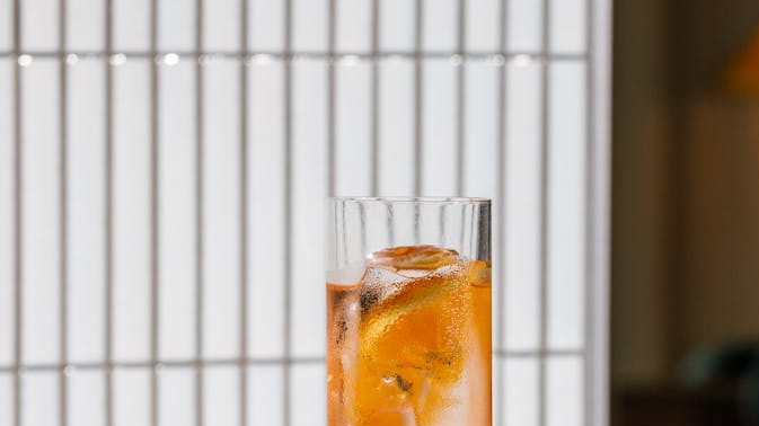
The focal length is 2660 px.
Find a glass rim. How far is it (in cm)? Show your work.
Pixel: (408, 200)
Opposite edges: (326, 198), (491, 200)
Size in the image = sqrt((491 - 326)**2 + (200 - 198)**2) = 165 px
Physical size ~ 5.8 cm
Depth = focal length * physical size / size in the image = 2660 * 5.8 / 165 = 93.5 cm
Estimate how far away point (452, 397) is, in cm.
92.7
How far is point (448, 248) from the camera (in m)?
0.936
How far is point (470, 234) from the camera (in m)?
0.942
